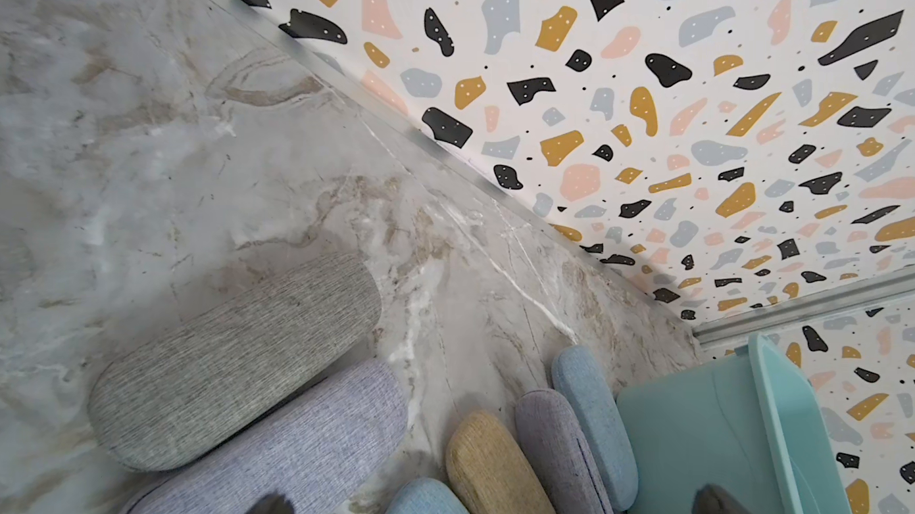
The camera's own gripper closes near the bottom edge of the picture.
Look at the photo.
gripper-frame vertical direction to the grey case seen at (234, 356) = down
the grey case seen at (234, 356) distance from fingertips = 7.3 inches
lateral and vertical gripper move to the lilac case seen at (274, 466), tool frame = left: 4.3 inches, down: 3.9 inches
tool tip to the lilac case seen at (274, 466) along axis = 3.7 inches
